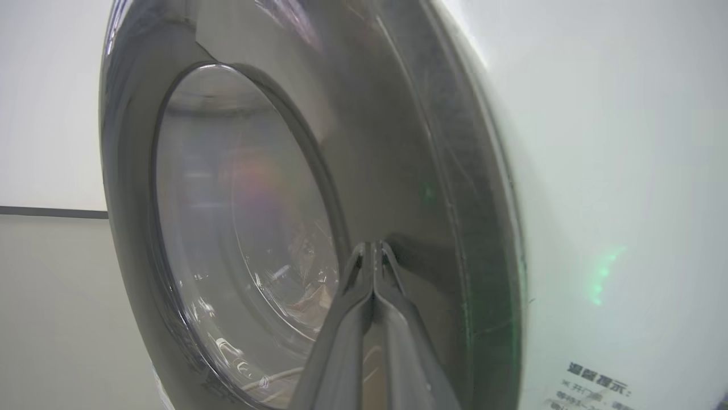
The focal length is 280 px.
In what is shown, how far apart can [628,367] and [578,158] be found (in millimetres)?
66

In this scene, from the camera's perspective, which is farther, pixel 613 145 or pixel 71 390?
pixel 71 390

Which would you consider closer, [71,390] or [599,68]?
[599,68]

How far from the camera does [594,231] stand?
0.275ft

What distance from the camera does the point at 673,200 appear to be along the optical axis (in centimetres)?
7.2

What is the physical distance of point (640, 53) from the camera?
0.07m

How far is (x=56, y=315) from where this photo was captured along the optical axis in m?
0.66

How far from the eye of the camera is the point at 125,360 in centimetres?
59.5

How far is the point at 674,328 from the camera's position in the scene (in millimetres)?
75

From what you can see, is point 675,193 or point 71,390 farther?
point 71,390

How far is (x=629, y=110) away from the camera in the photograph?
7.4 centimetres

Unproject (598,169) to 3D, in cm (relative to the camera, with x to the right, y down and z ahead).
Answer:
(7.0, -1.1, 8.1)

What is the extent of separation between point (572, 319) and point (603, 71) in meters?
0.08

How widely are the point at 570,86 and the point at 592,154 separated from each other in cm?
2.1

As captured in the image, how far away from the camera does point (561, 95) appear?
8.2 cm

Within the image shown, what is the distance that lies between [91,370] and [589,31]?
2.963 feet

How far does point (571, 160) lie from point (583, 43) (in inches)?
1.32

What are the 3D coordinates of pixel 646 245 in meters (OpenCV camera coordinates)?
(0.082, 0.012, 0.077)

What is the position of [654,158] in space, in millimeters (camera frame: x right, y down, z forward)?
(80, -13, 73)

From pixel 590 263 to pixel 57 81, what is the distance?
1.23m

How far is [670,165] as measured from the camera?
0.07 m
